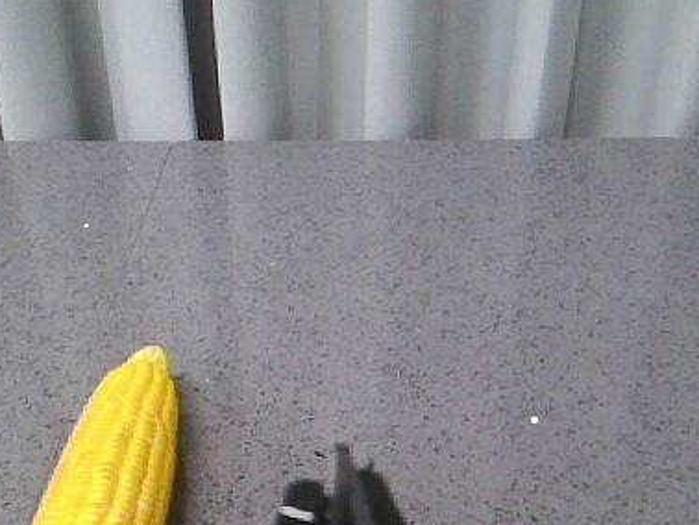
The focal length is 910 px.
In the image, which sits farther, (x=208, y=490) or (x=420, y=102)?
(x=420, y=102)

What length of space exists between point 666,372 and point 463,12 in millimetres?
339

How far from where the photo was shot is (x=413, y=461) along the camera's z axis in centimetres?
41.8

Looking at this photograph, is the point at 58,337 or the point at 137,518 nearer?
the point at 137,518

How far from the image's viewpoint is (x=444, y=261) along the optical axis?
57.1 cm

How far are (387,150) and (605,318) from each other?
9.99 inches

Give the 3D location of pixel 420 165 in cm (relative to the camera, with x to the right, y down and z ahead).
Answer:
(5.3, -7.3, 68.8)

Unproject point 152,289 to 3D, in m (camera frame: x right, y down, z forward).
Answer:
(-0.118, 0.016, 0.543)

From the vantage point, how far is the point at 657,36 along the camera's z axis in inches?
27.80

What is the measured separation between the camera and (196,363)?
48.1cm

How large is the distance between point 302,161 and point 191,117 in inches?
4.12

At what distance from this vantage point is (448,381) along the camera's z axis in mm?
468

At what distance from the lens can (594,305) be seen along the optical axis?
52.9 cm

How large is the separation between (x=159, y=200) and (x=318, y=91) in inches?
6.72

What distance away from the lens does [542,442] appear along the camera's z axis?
0.430 m

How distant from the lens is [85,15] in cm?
70.0

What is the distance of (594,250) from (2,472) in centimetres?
37.2

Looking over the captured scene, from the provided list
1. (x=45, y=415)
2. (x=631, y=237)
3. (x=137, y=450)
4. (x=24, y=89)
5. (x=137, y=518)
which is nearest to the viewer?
(x=137, y=518)

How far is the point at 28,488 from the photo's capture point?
0.401m

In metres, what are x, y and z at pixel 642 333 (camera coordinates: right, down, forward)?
(0.161, 0.039, 0.506)

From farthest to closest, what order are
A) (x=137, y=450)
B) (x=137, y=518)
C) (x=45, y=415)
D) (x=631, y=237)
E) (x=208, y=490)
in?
1. (x=631, y=237)
2. (x=45, y=415)
3. (x=208, y=490)
4. (x=137, y=450)
5. (x=137, y=518)

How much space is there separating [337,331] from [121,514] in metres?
0.201

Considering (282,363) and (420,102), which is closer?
(282,363)
